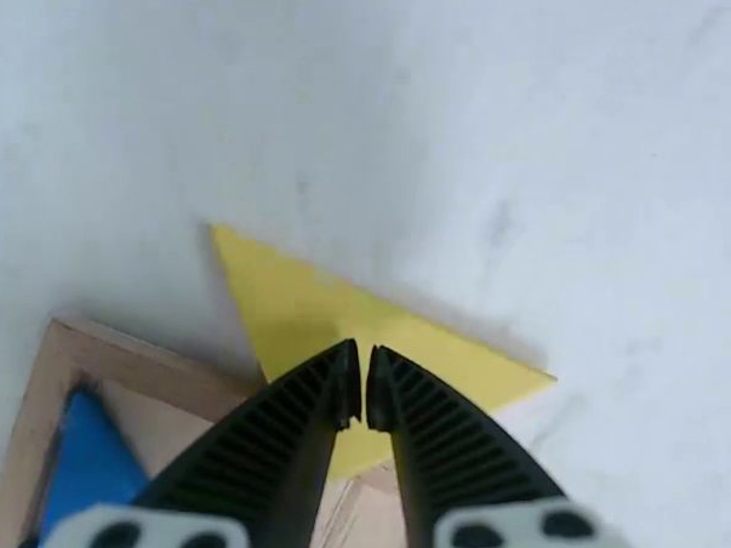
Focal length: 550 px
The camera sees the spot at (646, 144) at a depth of 15 centimetres.
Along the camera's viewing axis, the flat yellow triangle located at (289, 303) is 15 centimetres out.
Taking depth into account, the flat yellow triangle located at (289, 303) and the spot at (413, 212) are 4 centimetres apart.
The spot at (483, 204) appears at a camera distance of 15 centimetres.
